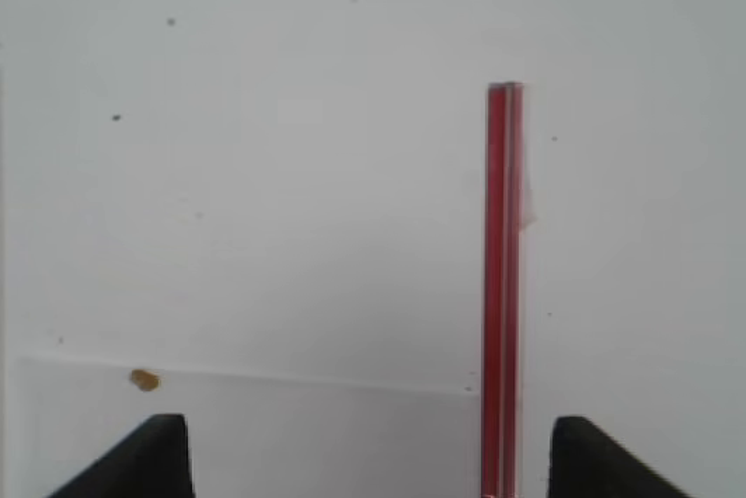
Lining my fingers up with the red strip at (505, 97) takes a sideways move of 4.2 centimeters right.
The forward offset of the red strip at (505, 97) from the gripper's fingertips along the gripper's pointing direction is 11.7 centimeters.
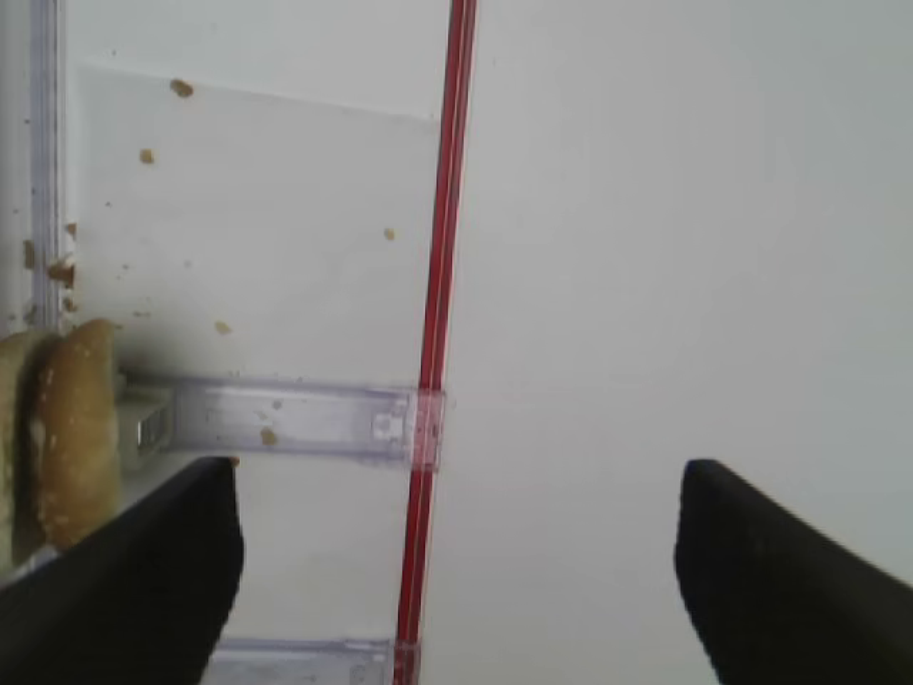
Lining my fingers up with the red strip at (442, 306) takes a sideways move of 0.6 centimeters left.
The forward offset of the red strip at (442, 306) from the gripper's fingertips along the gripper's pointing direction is 19.2 centimeters.
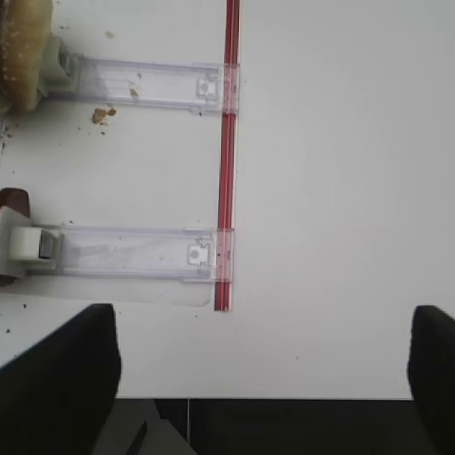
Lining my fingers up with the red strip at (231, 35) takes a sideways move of 2.4 centimeters left.
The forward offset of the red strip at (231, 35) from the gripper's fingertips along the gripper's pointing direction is 29.1 centimeters.
